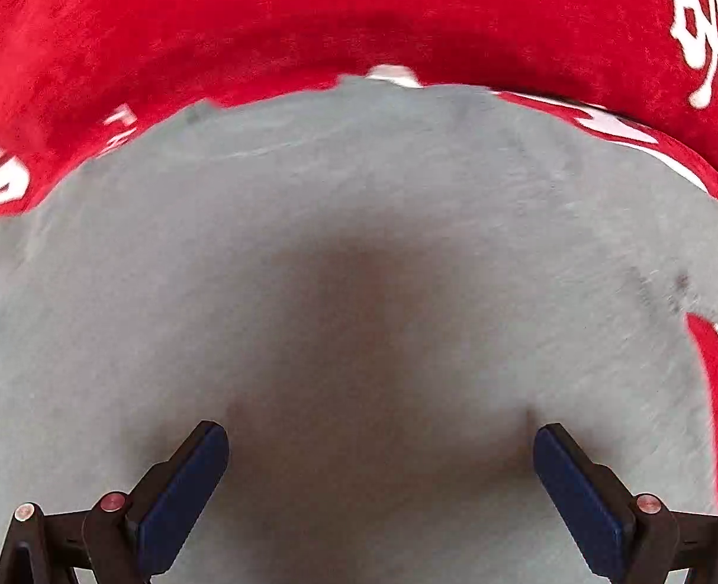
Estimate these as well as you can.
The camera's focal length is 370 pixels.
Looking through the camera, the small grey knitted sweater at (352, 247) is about 153 millimetres away.
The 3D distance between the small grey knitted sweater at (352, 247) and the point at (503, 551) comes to 129 millimetres.
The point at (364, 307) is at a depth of 137 millimetres.
